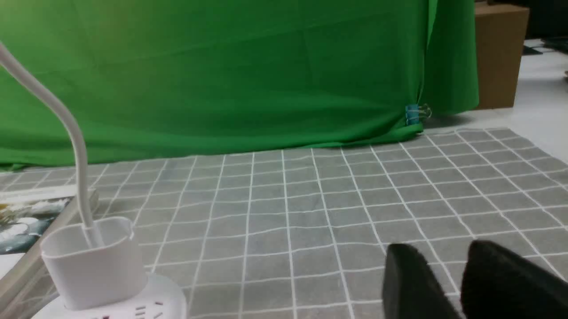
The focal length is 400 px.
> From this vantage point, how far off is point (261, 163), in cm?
63 cm
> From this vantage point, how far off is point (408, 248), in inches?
4 in
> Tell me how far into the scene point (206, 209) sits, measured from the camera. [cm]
52 cm
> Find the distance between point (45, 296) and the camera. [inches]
15 in
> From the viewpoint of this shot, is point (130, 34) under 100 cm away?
yep
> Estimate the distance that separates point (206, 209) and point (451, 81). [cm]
44 cm
